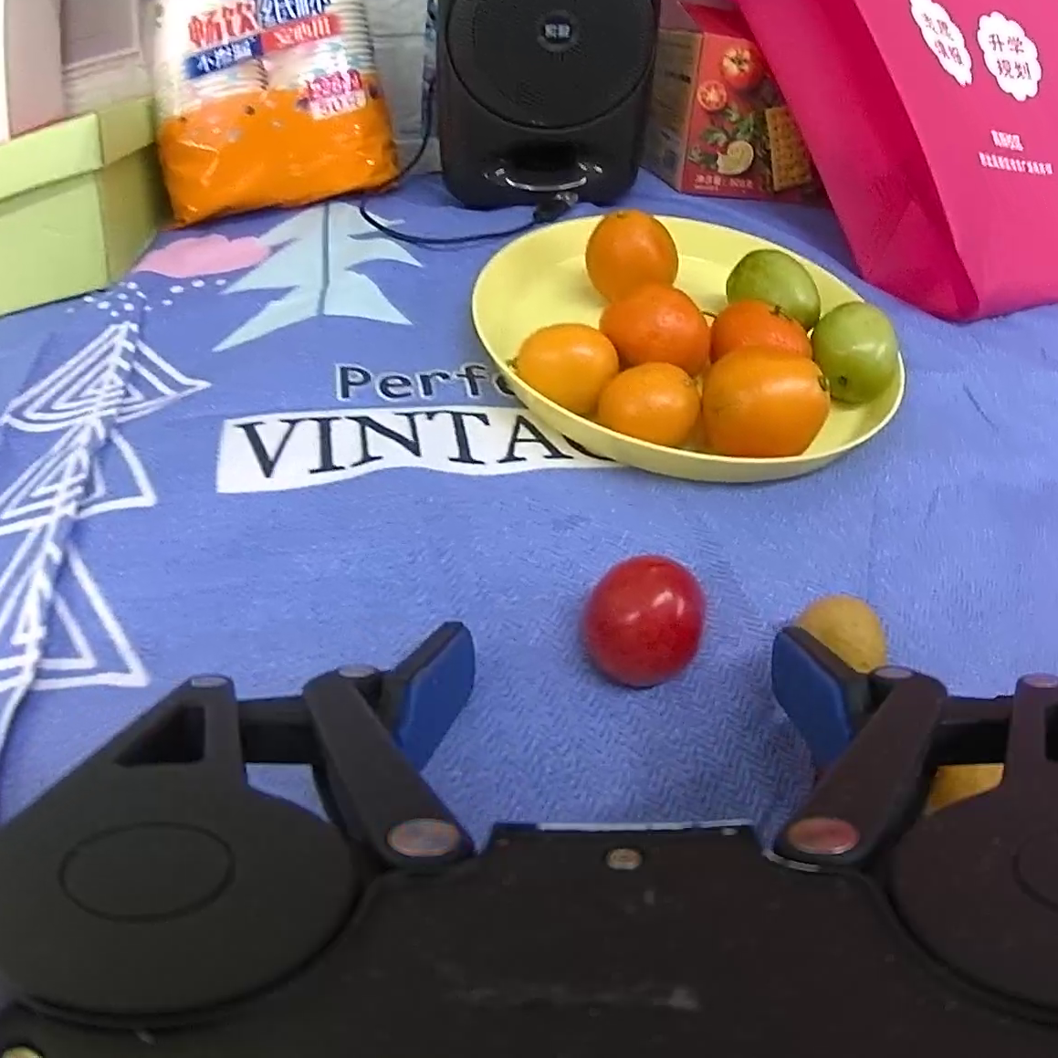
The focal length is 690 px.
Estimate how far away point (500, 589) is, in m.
0.18
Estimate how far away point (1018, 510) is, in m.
0.23
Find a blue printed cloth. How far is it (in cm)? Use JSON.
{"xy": [321, 602], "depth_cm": 16.5}
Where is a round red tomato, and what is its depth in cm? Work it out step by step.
Position in the image: (644, 620)
Endpoints: (630, 688), (655, 555)
Size in pixels = sqrt((655 - 630)**2 + (688 - 555)**2) = 135 px
True size ~ 3.2 cm
Distance from the camera = focal length * true size / size in pixels = 690 * 3.2 / 135 = 16.4 cm
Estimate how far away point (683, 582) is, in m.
0.16
